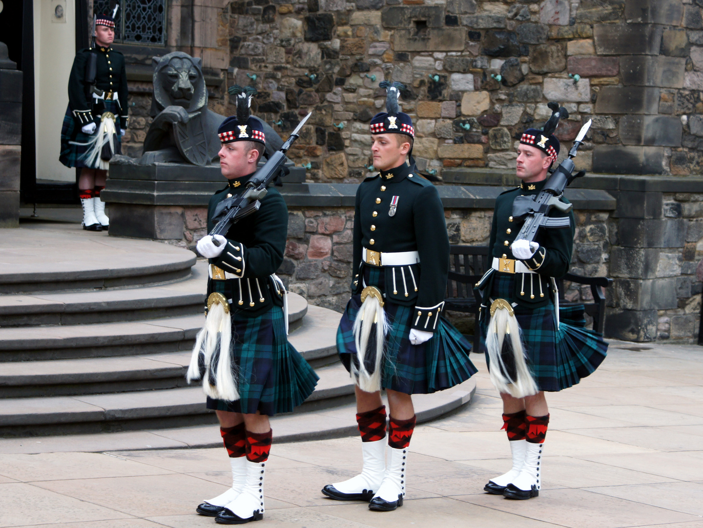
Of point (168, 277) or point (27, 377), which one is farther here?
point (168, 277)

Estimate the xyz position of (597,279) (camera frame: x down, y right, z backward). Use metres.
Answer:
(0.14, 2.14, -18.30)

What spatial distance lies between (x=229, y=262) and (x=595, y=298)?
1207 centimetres

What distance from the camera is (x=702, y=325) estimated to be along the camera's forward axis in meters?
24.3

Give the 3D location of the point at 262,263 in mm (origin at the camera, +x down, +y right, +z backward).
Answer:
(-3, -365, -8586)

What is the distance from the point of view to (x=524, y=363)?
9837mm

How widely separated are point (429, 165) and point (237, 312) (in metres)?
16.2

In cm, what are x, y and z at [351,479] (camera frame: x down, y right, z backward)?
(98, 0, -952)

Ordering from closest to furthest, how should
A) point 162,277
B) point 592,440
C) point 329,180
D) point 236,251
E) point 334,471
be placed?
point 236,251, point 334,471, point 592,440, point 162,277, point 329,180

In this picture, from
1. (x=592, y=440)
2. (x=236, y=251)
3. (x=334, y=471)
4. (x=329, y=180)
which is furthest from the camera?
(x=329, y=180)

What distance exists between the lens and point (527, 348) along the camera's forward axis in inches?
391

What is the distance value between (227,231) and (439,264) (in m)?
1.16

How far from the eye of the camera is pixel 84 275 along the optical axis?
14.5 meters

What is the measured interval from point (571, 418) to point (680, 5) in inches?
376

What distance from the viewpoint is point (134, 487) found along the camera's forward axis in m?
9.36

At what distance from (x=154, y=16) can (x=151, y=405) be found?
1802 cm

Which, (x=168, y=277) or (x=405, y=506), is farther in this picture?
(x=168, y=277)

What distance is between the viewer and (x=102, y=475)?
31.9ft

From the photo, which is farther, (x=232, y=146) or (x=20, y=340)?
(x=20, y=340)

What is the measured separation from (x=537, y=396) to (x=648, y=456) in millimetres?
2630

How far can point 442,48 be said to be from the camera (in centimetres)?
2439

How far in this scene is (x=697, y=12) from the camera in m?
23.3

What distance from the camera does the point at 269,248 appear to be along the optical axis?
28.6 feet
